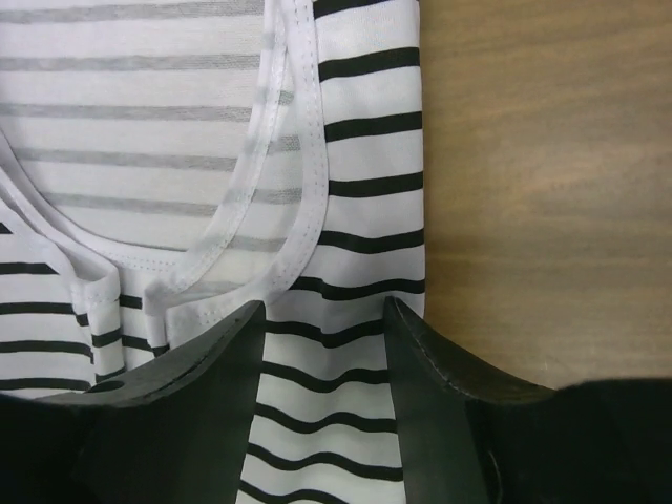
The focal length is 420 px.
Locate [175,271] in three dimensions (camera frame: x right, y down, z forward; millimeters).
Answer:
(-65, 7, 166)

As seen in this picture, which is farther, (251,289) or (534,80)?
(251,289)

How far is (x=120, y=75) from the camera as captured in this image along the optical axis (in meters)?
0.161

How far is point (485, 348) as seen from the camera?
0.148 m

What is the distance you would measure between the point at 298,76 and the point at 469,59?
56 mm

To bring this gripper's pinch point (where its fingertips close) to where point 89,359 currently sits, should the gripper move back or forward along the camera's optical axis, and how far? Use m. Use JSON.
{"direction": "forward", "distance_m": 0.038}

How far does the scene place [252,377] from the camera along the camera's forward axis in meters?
0.123

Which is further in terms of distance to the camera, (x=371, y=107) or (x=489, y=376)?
(x=371, y=107)

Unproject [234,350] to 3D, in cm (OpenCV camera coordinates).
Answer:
(-2.6, 2.4, 10.4)

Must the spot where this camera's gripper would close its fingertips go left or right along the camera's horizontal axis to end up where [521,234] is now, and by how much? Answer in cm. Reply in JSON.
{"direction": "right", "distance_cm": 6.7}

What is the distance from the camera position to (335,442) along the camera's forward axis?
0.165m

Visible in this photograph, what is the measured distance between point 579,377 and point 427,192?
8.3 cm

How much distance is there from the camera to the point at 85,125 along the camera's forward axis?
0.553ft

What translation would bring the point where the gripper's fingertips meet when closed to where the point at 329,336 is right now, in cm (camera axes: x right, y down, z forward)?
(0.2, 1.1, 0.7)

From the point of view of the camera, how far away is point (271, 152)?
0.490 feet

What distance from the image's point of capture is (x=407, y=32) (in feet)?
0.416

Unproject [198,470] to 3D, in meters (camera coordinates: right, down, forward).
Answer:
(-0.026, 0.041, 0.078)

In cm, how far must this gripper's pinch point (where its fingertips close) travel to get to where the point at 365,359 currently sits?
2.6

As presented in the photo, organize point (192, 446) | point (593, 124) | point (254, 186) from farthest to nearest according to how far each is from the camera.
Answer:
point (254, 186), point (593, 124), point (192, 446)

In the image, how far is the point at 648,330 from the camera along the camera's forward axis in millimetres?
135

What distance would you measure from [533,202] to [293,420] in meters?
0.121

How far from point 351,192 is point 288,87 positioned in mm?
42

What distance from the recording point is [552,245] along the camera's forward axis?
0.137 metres

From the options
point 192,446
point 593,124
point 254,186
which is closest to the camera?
point 192,446

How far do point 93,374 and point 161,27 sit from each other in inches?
5.93

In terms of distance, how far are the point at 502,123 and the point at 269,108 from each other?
0.079m
